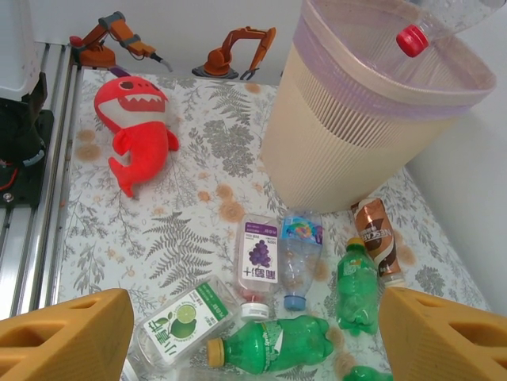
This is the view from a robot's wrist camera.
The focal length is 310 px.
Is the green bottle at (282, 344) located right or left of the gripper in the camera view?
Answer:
right
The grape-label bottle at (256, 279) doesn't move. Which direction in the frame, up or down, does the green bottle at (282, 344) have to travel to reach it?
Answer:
up
